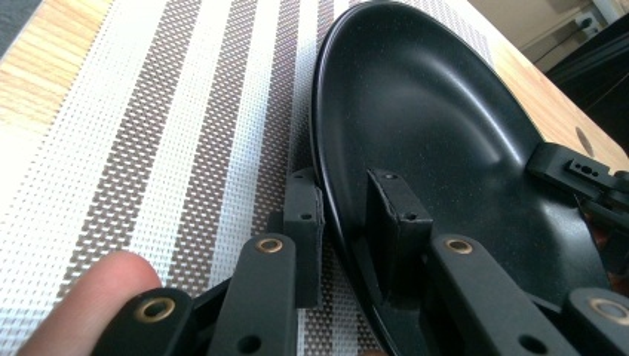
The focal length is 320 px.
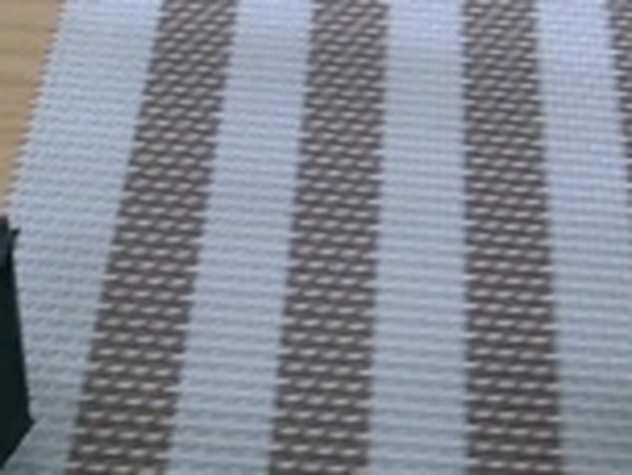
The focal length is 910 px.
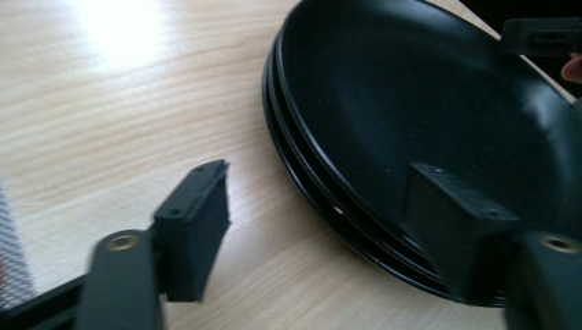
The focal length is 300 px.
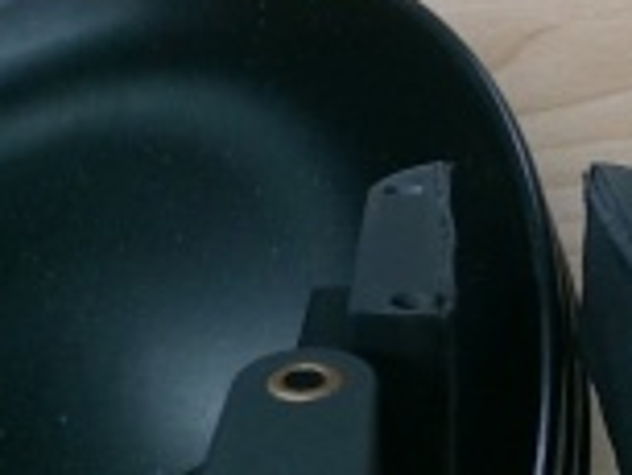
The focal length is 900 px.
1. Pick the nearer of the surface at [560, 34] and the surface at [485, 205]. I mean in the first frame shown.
The surface at [485, 205].
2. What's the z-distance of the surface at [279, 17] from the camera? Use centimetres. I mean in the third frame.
24.7 centimetres.
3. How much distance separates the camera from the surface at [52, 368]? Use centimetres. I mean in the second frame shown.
12.8 centimetres.
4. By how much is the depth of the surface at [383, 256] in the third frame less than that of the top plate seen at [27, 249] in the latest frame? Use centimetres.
7.3 centimetres.
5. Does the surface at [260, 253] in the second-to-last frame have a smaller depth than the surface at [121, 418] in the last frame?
Yes.
